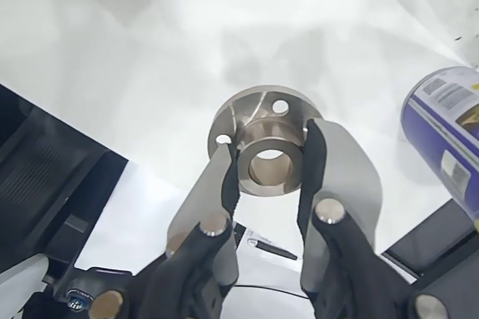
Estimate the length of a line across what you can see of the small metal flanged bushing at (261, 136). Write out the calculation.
Physical size ~ 5.1 cm
Opposite edges: (244, 192), (277, 86)
Size in pixels = sqrt((277 - 244)**2 + (192 - 86)**2) = 111 px
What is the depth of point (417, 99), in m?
0.192
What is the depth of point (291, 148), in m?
0.125
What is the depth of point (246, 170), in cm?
12.9
